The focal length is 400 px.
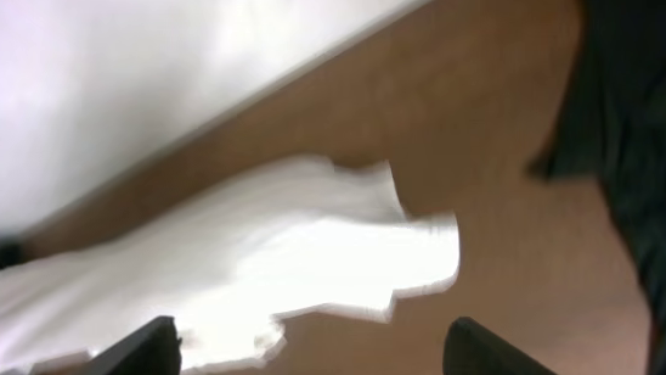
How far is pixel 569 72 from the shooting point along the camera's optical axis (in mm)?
441

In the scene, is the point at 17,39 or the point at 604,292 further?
the point at 604,292

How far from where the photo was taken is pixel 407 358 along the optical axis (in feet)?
1.416

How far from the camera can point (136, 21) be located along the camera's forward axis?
1.244 ft

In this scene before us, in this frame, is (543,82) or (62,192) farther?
(62,192)

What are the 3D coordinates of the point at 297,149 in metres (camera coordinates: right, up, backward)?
(-0.048, 0.051, -0.527)

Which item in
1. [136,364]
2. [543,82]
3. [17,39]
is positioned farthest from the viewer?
[543,82]

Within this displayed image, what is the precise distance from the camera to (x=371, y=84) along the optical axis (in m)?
0.513

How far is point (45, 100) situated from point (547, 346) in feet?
1.935

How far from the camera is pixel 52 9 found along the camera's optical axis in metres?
0.335

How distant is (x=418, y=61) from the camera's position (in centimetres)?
49.8

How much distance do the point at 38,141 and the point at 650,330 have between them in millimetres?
695

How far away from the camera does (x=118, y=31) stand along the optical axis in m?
0.381

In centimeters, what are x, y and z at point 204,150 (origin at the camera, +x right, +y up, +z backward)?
(-19.0, 5.5, -57.6)

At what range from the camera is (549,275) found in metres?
0.407

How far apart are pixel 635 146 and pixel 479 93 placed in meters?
0.159

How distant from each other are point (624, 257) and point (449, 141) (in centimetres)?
20.3

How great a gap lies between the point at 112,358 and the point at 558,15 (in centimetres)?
53.7

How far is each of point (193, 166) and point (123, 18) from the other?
0.244 m

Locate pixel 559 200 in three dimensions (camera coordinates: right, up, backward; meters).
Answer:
(0.234, -0.013, -0.418)

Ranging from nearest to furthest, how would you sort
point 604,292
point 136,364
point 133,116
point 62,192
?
point 136,364 → point 604,292 → point 133,116 → point 62,192

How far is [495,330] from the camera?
1.349 feet

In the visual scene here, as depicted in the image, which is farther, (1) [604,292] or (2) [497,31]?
(2) [497,31]
